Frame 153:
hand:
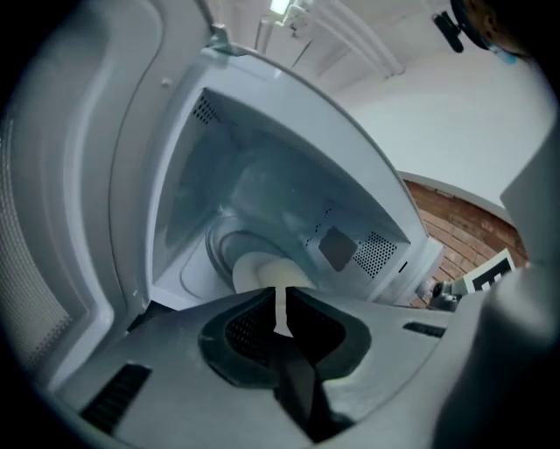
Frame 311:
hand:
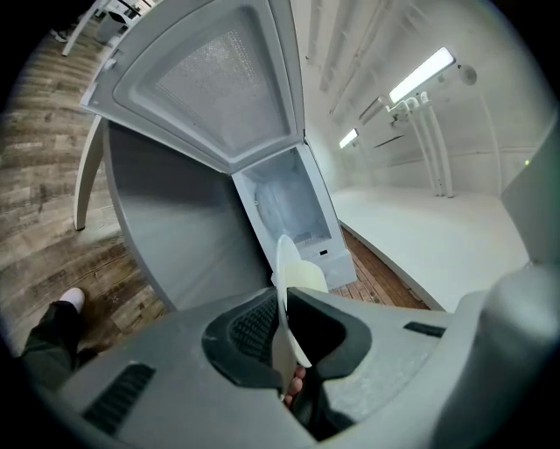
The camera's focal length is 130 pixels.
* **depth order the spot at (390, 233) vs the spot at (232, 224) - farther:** spot at (390, 233)
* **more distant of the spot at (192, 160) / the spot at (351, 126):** spot at (351, 126)
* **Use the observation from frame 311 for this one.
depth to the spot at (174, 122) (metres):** 0.142
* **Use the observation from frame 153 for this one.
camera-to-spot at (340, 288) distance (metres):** 0.227
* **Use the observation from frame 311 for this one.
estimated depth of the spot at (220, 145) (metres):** 0.251
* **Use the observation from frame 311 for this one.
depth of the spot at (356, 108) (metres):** 2.565
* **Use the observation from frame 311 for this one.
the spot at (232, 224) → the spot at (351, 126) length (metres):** 4.789
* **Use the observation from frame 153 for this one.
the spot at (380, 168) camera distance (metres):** 0.091
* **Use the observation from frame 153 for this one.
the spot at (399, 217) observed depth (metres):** 0.118
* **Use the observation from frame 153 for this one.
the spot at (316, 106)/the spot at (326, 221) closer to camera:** spot at (316, 106)
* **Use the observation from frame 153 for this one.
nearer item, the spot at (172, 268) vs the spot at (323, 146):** spot at (323, 146)
